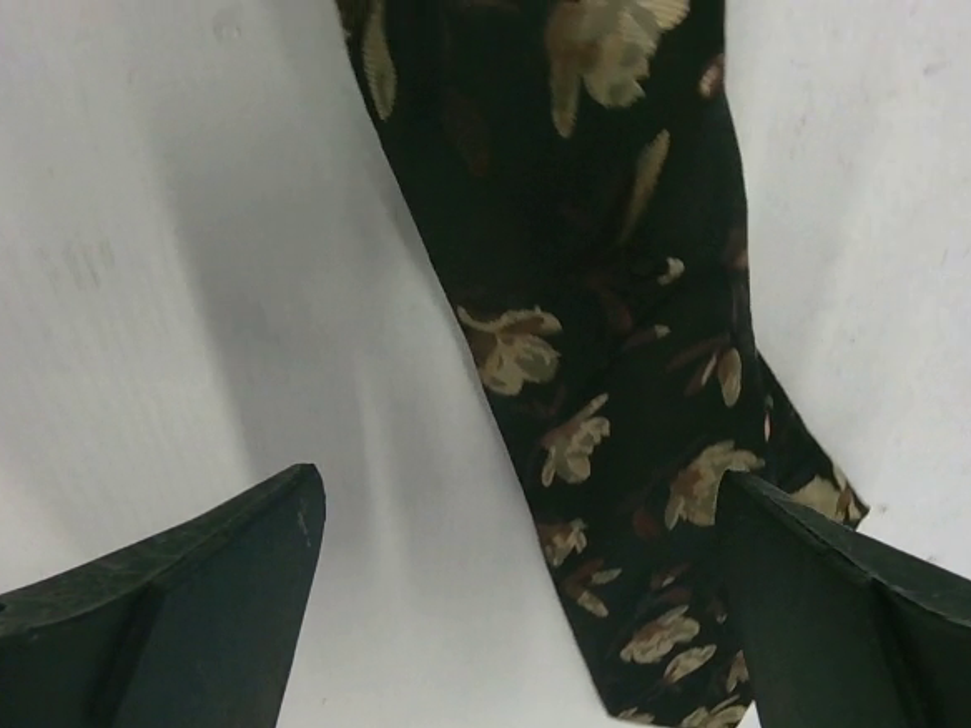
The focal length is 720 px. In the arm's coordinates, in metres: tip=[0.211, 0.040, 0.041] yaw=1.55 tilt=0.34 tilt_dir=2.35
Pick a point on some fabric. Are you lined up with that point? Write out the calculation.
Fabric: pixel (549, 107)
Going straight down, the gripper lands at: (485, 394)
Gap right in the picture ≈ 0.013 m
Gap up in the picture ≈ 0.068 m
Picture right, in the arm's axes = (cos(yaw), sin(yaw)) = (cos(1.55), sin(1.55)) = (0.021, 1.000)
Picture up, in the arm's axes = (-sin(yaw), cos(yaw)) = (-1.000, 0.021)
Move = gap right × picture right + gap up × picture up = 0.013 × (0.021, 1.000) + 0.068 × (-1.000, 0.021) = (-0.068, 0.014) m
Target = tip + move = (0.211, 0.040) + (-0.068, 0.014) = (0.143, 0.054) m
Length of the move = √((-0.068)² + 0.014²) = 0.069 m
Lined up (within 0.02 m)? 0.069 ≥ 0.02, so no
